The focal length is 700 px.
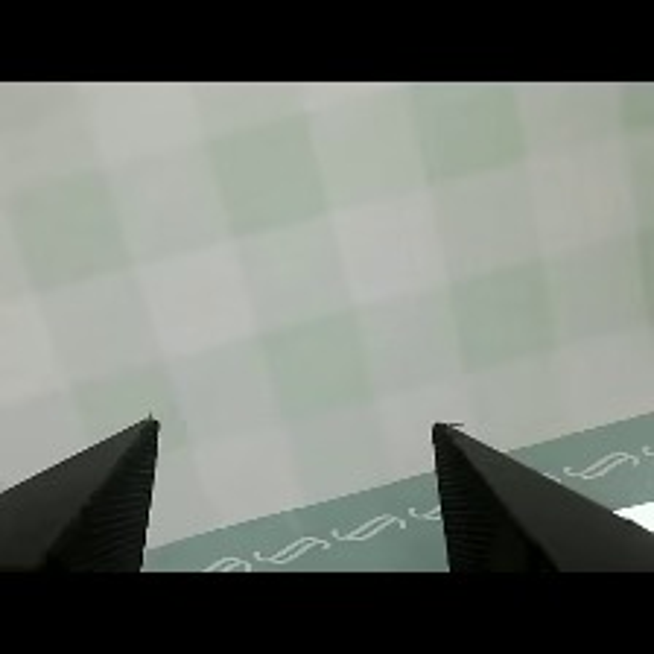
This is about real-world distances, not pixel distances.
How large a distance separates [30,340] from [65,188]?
0.060 meters

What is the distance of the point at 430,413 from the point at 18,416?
0.165m

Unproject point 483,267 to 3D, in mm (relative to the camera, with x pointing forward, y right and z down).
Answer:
(273, 70, -28)

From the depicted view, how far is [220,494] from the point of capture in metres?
0.291

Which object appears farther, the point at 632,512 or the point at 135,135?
the point at 632,512

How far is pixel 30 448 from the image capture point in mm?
280

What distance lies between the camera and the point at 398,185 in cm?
26.3

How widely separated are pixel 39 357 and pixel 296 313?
101 mm

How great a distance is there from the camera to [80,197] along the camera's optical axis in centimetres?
25.7

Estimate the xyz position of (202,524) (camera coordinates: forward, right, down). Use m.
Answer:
(0.293, -0.042, 0.078)

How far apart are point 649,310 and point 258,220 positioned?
0.528 ft

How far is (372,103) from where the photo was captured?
0.255m

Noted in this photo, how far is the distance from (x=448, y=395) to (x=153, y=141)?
5.95 inches

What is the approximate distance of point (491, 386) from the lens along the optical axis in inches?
11.27

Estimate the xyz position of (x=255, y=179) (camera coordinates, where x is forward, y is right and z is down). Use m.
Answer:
(0.260, -0.018, -0.059)

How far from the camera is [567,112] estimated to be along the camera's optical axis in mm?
260

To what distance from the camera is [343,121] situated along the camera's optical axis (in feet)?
0.840

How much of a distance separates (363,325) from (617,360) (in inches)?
4.19

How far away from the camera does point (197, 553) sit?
29.6 cm
